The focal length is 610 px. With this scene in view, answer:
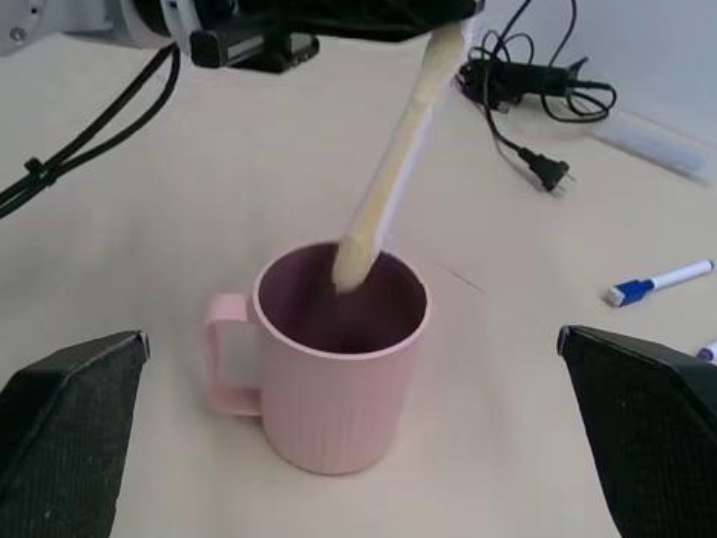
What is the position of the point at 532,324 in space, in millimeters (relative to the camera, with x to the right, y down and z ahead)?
(117, 37, 410)

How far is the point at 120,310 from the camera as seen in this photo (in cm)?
37.6

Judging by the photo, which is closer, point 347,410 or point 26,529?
point 26,529

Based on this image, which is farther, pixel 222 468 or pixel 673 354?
pixel 222 468

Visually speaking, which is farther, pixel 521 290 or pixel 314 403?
pixel 521 290

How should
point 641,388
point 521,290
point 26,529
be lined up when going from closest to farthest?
point 26,529, point 641,388, point 521,290

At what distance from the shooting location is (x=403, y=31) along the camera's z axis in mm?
239

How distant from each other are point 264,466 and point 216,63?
19.5cm

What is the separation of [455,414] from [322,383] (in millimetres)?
115

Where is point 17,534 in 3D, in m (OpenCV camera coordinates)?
(-0.034, 0.027, 0.057)

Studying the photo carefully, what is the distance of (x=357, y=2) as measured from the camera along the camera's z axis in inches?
9.27

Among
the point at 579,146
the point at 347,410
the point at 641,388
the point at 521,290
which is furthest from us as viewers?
the point at 579,146

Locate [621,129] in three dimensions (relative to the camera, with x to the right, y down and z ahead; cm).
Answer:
(28.3, -15.0, 67.1)

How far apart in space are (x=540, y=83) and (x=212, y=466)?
54.3 cm

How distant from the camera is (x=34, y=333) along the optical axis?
35.4cm

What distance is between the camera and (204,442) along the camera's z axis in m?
0.310

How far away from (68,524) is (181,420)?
0.263m

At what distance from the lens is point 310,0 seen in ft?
0.780

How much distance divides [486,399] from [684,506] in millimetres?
291

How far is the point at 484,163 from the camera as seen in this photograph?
580 mm

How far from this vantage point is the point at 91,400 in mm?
76

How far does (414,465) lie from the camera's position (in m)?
0.316

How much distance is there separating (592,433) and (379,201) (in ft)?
0.563
